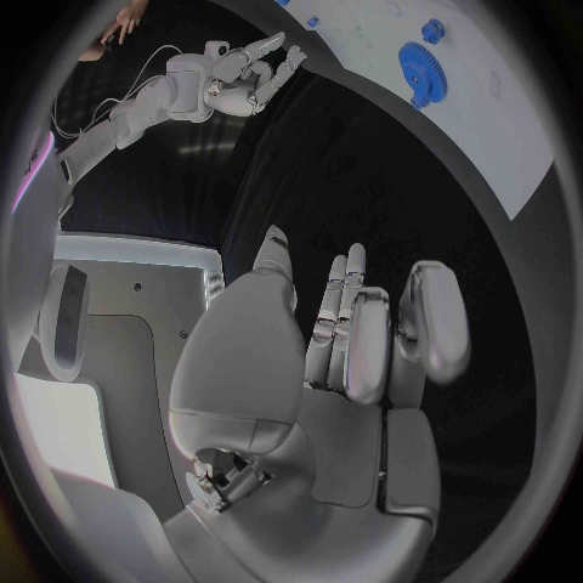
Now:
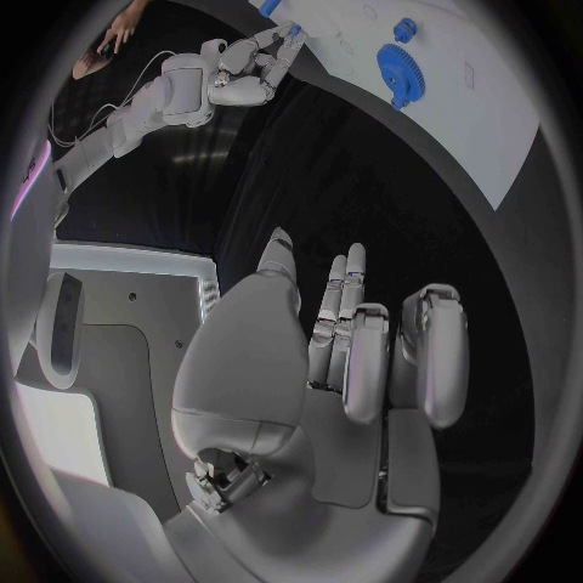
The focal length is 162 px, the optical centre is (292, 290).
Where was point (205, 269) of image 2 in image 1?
[210, 260]
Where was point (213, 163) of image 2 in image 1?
[219, 154]
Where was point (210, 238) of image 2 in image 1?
[216, 229]
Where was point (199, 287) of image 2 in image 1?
[204, 278]
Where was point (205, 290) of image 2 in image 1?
[210, 281]
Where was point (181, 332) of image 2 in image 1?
[186, 322]
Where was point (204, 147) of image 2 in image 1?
[211, 138]
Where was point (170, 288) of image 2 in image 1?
[175, 279]
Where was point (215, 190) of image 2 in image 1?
[221, 181]
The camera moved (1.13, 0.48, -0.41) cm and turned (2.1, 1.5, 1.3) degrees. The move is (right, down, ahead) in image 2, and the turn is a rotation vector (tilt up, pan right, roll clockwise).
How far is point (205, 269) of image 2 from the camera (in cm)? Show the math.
In image 1: (210, 260)
Lens distortion: too large to triangulate
Depth ≈ 159.0 cm
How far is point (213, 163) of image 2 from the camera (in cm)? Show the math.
In image 1: (219, 154)
Lens distortion: too large to triangulate
Depth ≈ 107.1 cm
